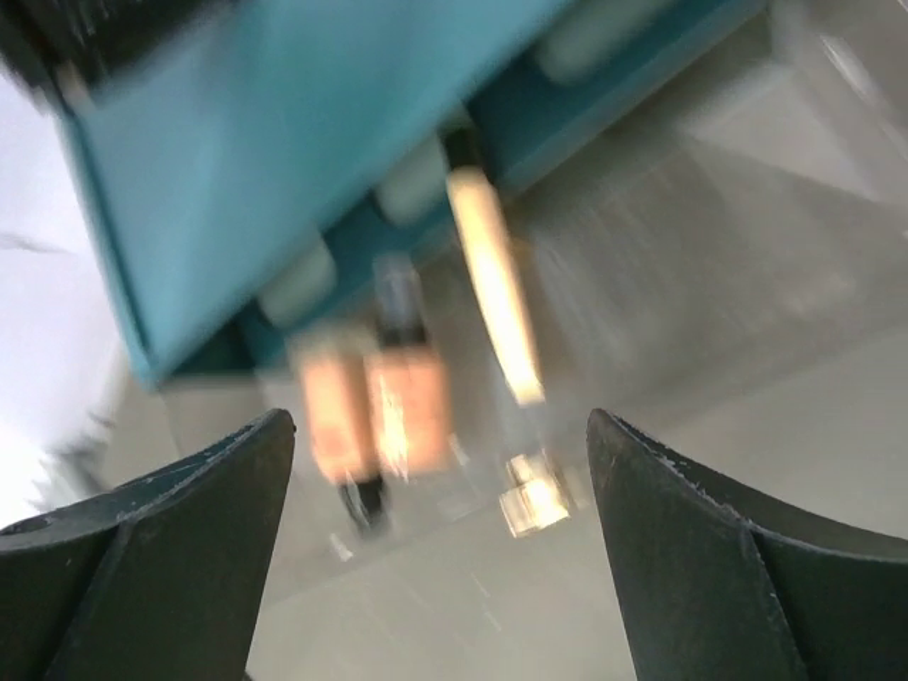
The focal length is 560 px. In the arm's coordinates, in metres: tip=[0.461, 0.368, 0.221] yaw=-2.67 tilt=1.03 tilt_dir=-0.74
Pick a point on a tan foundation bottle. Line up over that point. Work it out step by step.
Tan foundation bottle: at (399, 403)
Spot straight below the gripper: (613, 400)
Gap right in the picture ≈ -0.069 m
Gap up in the picture ≈ -0.001 m
Picture right, in the arm's axes = (cos(yaw), sin(yaw)) = (cos(-2.67), sin(-2.67)) = (-0.891, -0.454)
Picture up, in the arm's axes = (-sin(yaw), cos(yaw)) = (0.454, -0.891)
Move = gap right × picture right + gap up × picture up = -0.069 × (-0.891, -0.454) + (-0.001) × (0.454, -0.891) = (0.061, 0.032) m
Goal = tip + move = (0.461, 0.368) + (0.061, 0.032) = (0.522, 0.400) m
Distance to move = √(0.061² + 0.032²) = 0.069 m
Lined up before the move (within 0.02 m)? 0.069 ≥ 0.02, so no
